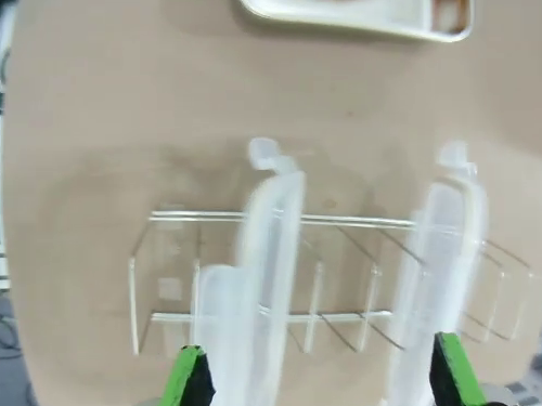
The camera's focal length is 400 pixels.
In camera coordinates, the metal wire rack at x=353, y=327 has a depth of 37.6 centimeters.
